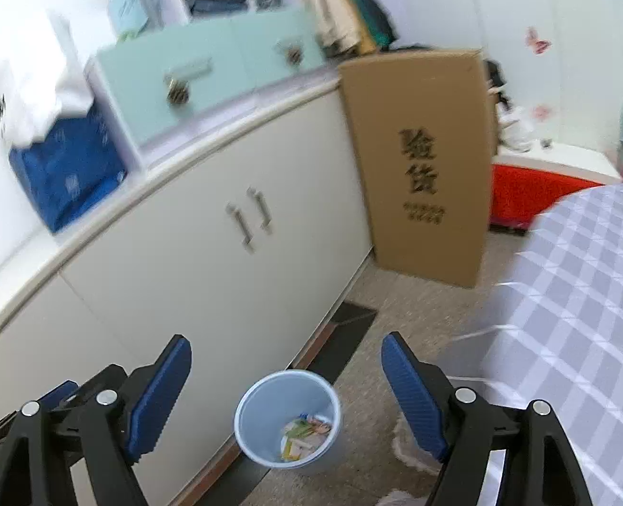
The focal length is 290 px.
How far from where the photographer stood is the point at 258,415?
66.8 centimetres

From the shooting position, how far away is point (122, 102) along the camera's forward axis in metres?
0.446

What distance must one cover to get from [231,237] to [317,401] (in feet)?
1.564

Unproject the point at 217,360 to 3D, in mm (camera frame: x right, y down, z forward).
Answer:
(-221, 258, 645)

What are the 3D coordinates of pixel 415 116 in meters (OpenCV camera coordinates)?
(0.309, -0.395, 0.759)

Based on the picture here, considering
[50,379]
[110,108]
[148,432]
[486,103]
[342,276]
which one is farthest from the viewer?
[342,276]

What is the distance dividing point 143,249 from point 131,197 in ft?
0.314

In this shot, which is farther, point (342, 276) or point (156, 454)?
point (342, 276)

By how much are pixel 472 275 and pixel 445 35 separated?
1.102 meters

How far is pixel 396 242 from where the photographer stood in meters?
1.115

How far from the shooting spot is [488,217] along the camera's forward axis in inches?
32.91

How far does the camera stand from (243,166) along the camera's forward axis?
61.5cm

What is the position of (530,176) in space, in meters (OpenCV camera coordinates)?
(0.908, -0.316, 0.933)

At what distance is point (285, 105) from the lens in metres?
0.684

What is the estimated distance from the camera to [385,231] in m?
1.113

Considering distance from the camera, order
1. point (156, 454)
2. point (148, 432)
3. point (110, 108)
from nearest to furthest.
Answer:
point (148, 432) → point (110, 108) → point (156, 454)

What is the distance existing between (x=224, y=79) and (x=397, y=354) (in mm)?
744

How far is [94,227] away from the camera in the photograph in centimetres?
37.6

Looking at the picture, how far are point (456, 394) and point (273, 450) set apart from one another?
794 millimetres

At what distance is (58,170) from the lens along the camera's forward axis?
40.1cm

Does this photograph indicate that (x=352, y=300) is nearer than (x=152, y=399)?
No

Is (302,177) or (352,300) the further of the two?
(352,300)

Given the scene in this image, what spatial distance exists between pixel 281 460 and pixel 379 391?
1.174ft
